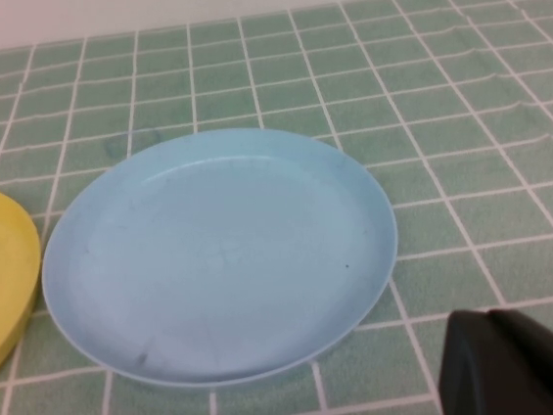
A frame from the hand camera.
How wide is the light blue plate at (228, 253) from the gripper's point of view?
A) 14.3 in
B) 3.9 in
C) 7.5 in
C)

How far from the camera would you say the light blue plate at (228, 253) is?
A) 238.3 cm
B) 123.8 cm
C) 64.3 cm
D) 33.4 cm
D)

